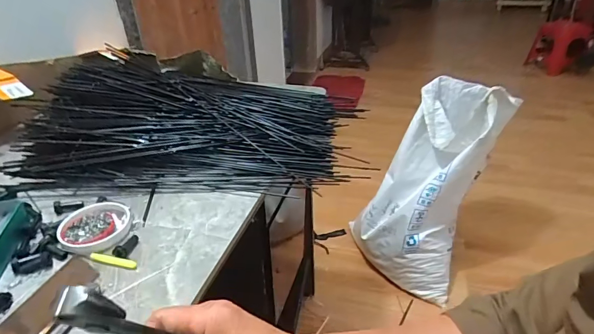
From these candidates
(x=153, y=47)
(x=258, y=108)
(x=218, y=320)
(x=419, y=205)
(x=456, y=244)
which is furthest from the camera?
(x=153, y=47)

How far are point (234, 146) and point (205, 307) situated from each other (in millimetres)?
432

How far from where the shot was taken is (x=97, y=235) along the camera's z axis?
51.5 cm

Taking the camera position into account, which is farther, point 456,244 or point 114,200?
point 456,244

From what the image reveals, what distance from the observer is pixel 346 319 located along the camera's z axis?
1344 millimetres

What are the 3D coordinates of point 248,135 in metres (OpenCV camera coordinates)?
(-0.085, -0.055, 0.688)

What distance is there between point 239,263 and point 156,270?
0.394 m

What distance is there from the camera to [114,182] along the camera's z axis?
2.043 feet

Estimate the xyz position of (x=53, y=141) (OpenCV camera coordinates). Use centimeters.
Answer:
(-41.6, -4.4, 67.0)

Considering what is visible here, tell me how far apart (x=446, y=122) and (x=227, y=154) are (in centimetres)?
97.8

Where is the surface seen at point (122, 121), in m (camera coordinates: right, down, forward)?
(-0.316, -0.083, 0.709)

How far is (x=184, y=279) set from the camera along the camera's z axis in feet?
1.526

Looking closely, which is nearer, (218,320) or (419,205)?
(218,320)

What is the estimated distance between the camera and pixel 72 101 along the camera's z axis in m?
0.756

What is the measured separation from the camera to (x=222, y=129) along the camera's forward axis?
699 millimetres

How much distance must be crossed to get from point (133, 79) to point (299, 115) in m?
0.346

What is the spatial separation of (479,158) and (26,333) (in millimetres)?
1328

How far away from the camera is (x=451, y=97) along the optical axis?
142.8cm

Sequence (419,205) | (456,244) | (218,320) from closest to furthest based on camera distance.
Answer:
(218,320)
(419,205)
(456,244)

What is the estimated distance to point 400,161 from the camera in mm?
1407

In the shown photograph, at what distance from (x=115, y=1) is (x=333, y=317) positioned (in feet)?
3.991

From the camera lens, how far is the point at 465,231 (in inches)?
70.38
